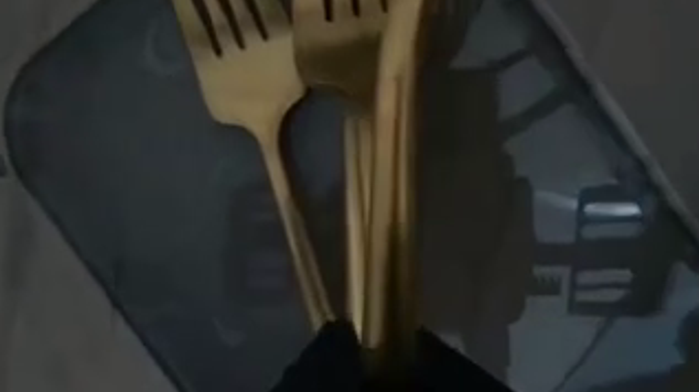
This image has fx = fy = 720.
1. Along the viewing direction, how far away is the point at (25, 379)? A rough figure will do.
around 18 centimetres
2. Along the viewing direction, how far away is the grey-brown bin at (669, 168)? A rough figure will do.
around 16 centimetres
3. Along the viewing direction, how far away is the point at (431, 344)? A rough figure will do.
around 10 centimetres
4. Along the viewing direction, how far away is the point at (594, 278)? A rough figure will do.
around 16 centimetres
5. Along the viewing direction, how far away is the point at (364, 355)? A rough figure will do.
around 10 centimetres
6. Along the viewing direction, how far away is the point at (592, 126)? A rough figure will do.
around 16 centimetres
